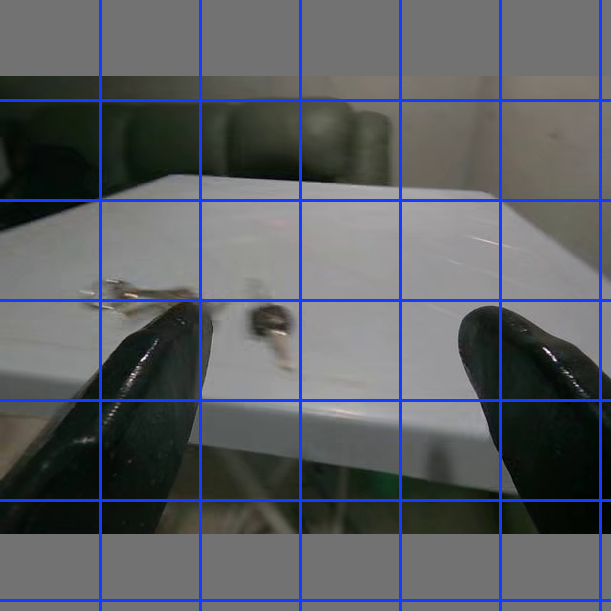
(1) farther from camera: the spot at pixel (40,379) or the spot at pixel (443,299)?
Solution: the spot at pixel (443,299)
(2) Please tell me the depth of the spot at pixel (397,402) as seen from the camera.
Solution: about 241 millimeters
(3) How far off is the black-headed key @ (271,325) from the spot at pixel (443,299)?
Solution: about 174 millimeters
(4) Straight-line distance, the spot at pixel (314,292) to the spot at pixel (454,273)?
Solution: about 171 millimeters
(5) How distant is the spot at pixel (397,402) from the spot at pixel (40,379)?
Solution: about 240 millimeters
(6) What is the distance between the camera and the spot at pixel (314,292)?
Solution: about 384 millimeters
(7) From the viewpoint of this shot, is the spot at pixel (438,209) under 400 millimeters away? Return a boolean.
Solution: false
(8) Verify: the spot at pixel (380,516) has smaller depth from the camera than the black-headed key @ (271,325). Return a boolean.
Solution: false
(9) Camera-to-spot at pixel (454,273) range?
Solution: about 440 millimeters
